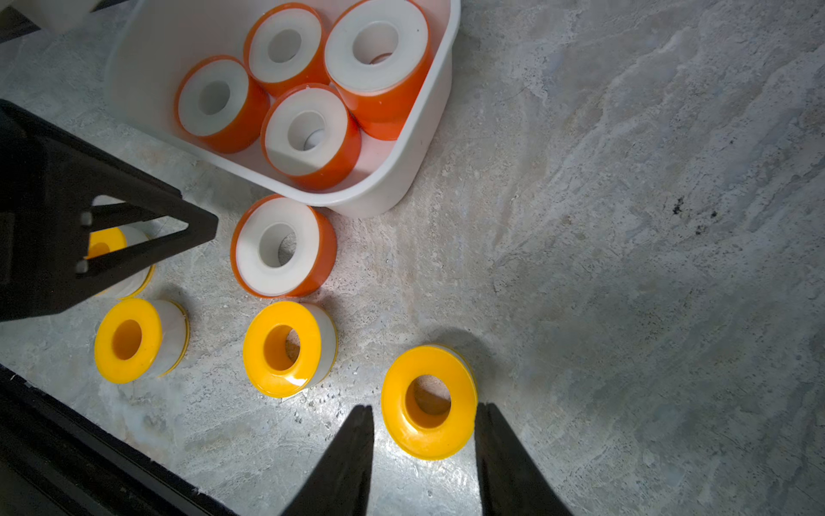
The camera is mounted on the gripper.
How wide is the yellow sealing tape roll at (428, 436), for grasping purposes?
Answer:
5.7 centimeters.
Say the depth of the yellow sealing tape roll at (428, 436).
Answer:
16.5 centimeters.
